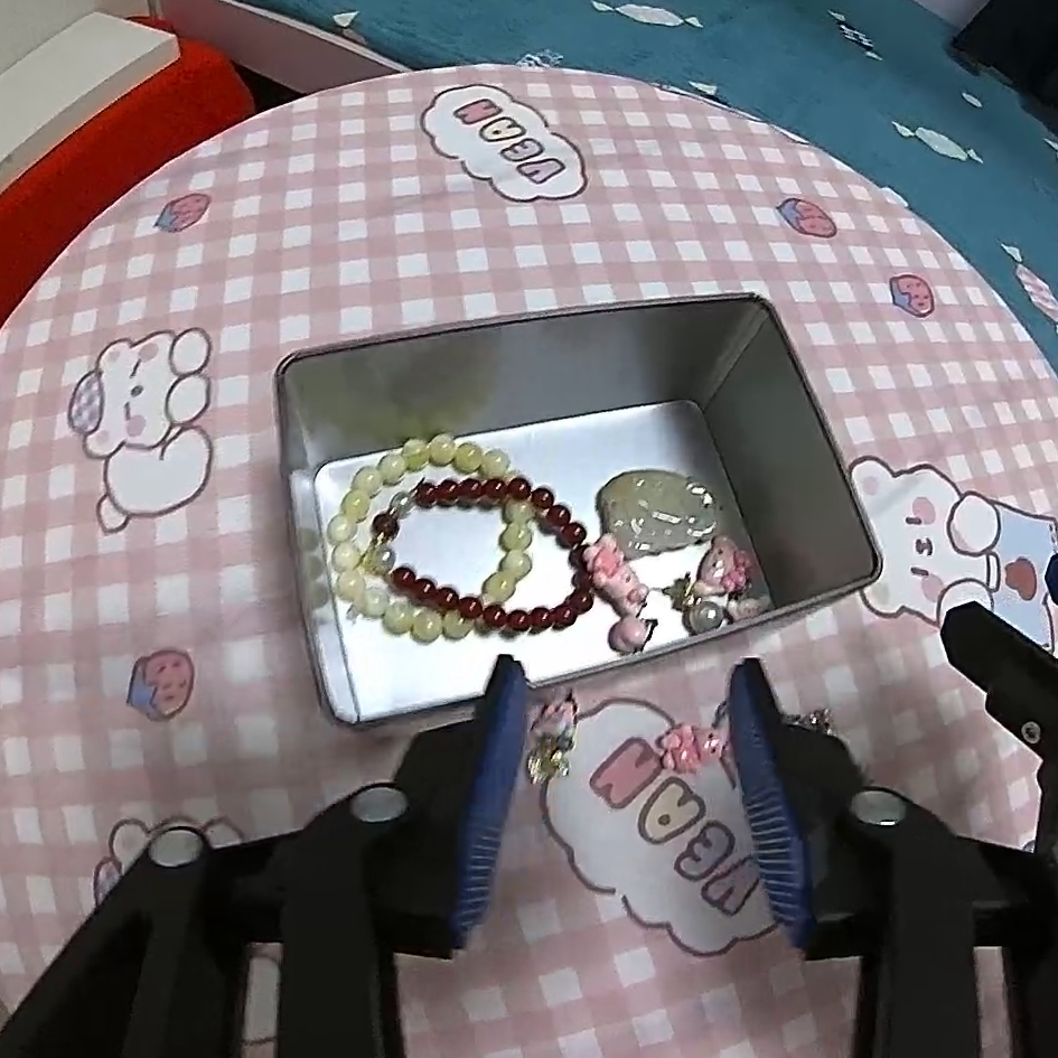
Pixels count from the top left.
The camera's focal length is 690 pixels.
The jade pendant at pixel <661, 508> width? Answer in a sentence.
The real-world width of the jade pendant at pixel <661, 508> is close to 0.028 m.
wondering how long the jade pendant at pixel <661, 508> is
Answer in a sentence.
The longest side of the jade pendant at pixel <661, 508> is approximately 0.040 m.
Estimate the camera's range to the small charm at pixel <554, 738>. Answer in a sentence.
Measured from the camera, the small charm at pixel <554, 738> is 0.199 m away.
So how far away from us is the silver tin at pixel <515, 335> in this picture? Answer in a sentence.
The estimated depth of the silver tin at pixel <515, 335> from the camera is 0.182 m.
